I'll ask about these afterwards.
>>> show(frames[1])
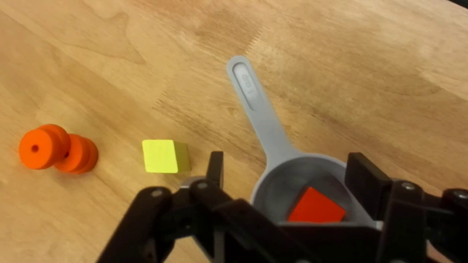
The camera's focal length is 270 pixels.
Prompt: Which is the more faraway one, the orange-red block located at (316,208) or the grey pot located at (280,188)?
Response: The grey pot lies farther out.

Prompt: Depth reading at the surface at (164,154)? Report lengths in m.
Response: Estimated at 0.226 meters.

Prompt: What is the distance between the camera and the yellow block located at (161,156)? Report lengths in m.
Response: The camera is 0.226 meters from the yellow block located at (161,156).

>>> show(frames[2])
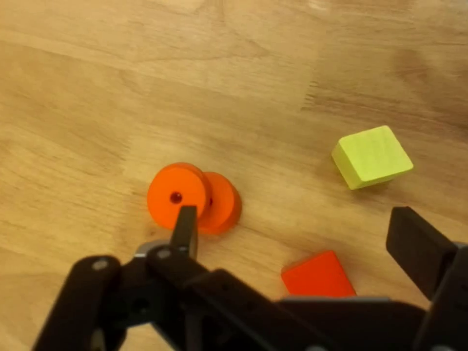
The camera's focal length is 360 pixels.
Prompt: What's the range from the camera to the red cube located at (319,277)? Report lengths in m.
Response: 0.196 meters, roughly.

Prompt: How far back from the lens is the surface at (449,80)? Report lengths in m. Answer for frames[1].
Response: Depth: 0.228 meters.

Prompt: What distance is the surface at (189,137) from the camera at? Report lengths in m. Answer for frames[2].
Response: Close to 0.252 meters.

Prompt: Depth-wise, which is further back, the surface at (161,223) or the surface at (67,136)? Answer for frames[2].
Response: The surface at (67,136) is the more distant one.

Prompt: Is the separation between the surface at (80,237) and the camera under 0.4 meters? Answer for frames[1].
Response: yes

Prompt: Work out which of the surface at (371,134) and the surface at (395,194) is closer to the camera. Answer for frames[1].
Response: Looks like the surface at (395,194).

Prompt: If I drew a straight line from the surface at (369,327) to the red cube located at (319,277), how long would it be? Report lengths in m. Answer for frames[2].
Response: approx 0.111 meters

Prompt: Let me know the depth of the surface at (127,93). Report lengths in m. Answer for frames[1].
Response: 0.275 meters or so.

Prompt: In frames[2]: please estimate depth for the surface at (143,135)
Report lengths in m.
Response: Looks like 0.257 meters.

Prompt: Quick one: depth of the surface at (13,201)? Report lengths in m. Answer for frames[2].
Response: Looks like 0.261 meters.

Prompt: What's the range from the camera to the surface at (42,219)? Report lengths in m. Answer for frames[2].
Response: Its depth is about 0.256 meters.

